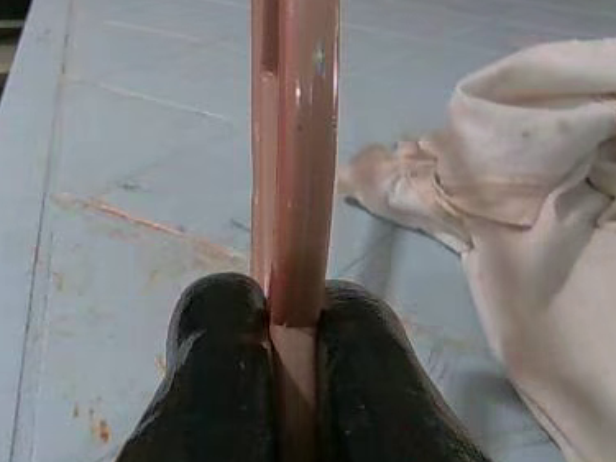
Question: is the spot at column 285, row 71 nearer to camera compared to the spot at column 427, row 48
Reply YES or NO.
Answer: YES

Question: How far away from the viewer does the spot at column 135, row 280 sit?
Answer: 23.0 cm

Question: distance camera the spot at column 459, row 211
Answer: 27.3 cm

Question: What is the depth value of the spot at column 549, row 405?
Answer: 19.7 cm

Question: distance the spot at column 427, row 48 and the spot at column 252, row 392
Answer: 48.1 cm

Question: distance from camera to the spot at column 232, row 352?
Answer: 7.1 cm

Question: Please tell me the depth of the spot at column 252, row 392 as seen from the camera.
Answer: 6.6 cm

